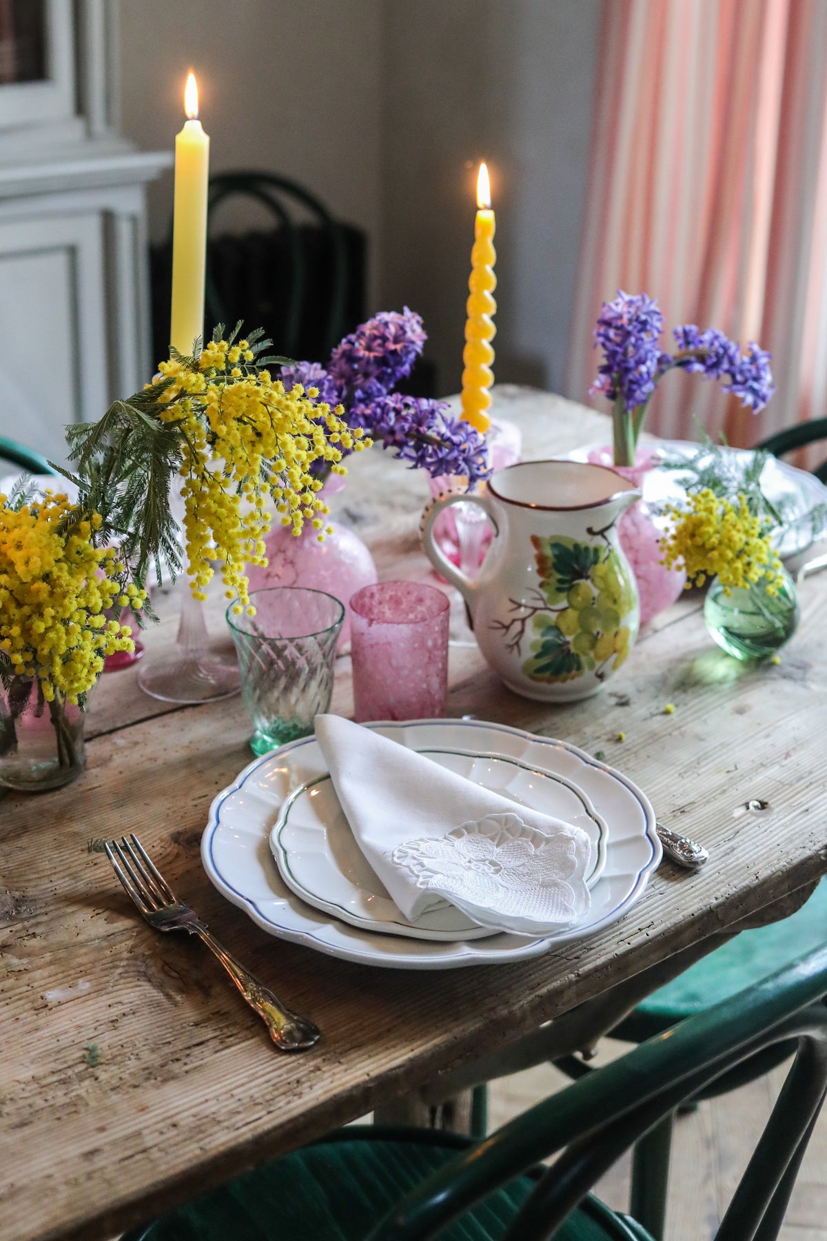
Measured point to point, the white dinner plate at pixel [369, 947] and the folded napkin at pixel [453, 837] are 4.1 inches apart.
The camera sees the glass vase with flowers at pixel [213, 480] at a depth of 44.9 inches.
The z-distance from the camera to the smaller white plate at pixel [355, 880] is 44.8 inches.
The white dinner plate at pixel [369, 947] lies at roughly 42.5 inches from the camera.
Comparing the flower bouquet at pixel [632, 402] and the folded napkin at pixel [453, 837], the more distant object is the flower bouquet.
